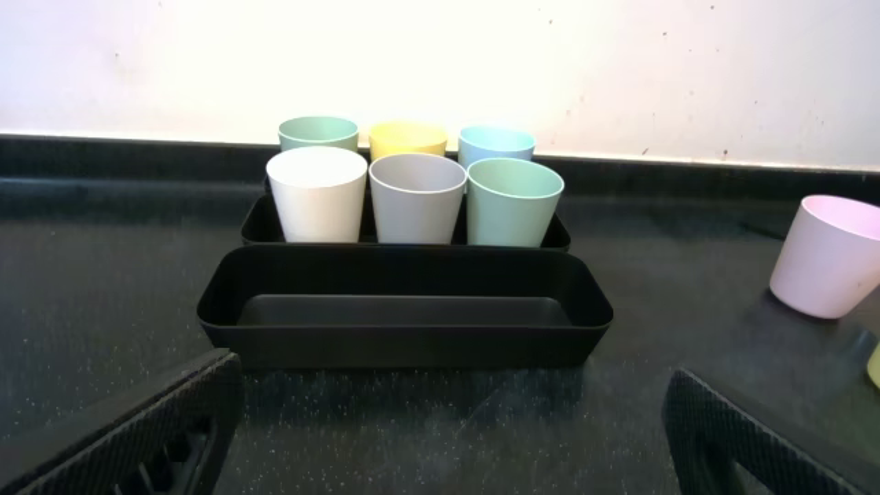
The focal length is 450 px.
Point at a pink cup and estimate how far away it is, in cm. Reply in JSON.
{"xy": [828, 257], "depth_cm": 35.4}
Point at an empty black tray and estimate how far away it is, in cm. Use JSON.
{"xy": [406, 310], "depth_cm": 34.4}
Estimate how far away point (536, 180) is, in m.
0.390
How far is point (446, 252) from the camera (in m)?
0.336
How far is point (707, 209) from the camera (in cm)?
55.3
